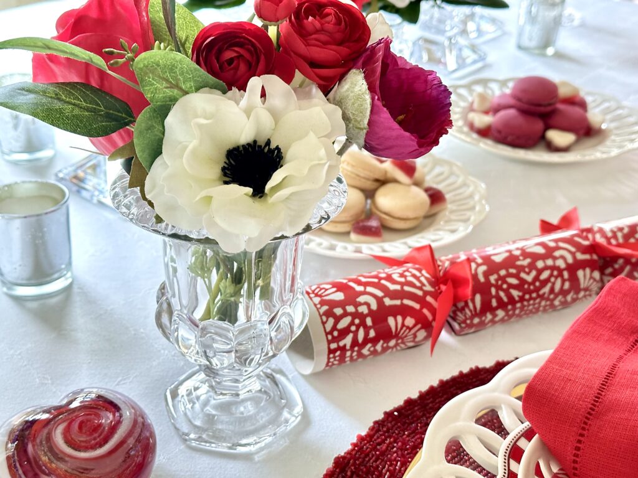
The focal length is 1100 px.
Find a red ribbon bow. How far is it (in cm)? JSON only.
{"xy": [443, 283], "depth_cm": 74.2}
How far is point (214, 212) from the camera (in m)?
0.520
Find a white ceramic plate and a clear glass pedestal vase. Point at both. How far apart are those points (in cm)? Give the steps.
White ceramic plate: at (428, 228), depth ~ 86.5 cm
Clear glass pedestal vase: at (230, 327), depth ~ 63.4 cm
Offset across the image ~ 14.9 cm
Depth offset = 86.5 - 63.4 = 23.1 cm
Straight-line distance = sqrt(offset across the image**2 + depth offset**2) = sqrt(14.9**2 + 23.1**2) = 27.5 cm
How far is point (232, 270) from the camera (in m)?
0.611
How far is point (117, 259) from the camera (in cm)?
81.6
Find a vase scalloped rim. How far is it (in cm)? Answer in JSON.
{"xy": [200, 236], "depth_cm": 58.2}
